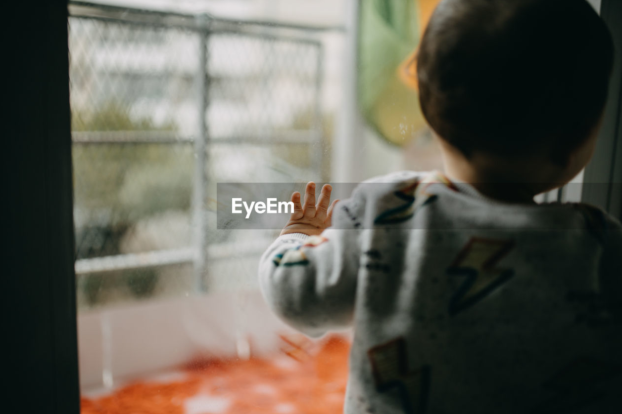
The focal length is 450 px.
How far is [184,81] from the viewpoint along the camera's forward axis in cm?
130

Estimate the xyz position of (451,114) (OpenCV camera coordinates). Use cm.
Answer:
(14, -9, 46)

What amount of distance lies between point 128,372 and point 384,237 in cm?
90

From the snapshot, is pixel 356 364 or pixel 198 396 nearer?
pixel 356 364

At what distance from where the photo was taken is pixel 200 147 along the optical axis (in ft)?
3.90

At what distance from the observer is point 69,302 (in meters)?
0.51

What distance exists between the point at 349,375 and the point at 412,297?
0.38ft

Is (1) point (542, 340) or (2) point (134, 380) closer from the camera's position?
(1) point (542, 340)

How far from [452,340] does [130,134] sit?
1135 millimetres

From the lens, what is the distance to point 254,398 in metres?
0.88

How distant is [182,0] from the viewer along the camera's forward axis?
89 centimetres

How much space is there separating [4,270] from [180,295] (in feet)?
2.19

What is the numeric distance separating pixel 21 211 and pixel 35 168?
0.05 metres

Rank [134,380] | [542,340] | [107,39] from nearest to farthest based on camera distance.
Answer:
[542,340]
[134,380]
[107,39]

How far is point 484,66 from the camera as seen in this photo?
43 cm

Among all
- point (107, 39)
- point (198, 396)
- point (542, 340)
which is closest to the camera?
point (542, 340)

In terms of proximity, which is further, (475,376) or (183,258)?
(183,258)

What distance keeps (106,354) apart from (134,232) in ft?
1.50

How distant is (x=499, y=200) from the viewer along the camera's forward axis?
0.49m

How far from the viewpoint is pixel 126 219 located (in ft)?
4.59

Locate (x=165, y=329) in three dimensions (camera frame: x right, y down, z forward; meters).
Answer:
(-0.37, 0.31, 1.14)

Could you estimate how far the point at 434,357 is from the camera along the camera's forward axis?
0.44m

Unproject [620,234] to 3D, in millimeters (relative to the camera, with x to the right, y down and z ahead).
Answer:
(315, 28, 461)
